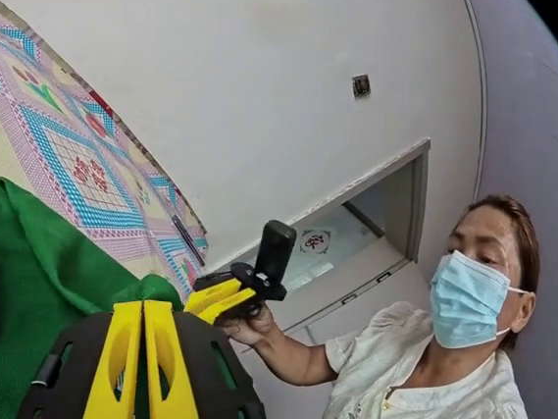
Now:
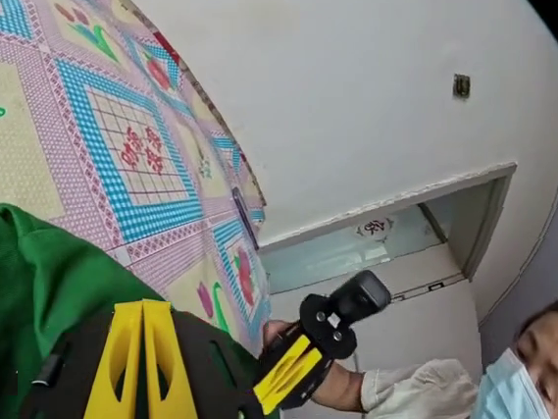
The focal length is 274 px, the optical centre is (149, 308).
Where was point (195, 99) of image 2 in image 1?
[130, 145]
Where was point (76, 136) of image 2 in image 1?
[39, 155]
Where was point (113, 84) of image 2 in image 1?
[62, 128]
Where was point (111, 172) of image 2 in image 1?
[67, 181]
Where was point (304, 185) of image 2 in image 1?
[237, 208]
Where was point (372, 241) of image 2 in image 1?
[314, 255]
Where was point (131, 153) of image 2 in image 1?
[81, 174]
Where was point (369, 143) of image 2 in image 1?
[286, 158]
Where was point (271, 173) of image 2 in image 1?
[205, 202]
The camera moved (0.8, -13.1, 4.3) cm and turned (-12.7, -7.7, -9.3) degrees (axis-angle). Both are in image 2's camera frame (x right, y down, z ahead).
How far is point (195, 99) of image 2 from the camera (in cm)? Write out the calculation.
Match in image 1: (130, 145)
Lens distortion: too large to triangulate
Depth: about 79.0 cm
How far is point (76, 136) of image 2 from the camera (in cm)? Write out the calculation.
Match in image 1: (39, 155)
Lens distortion: too large to triangulate
Depth: about 26.8 cm
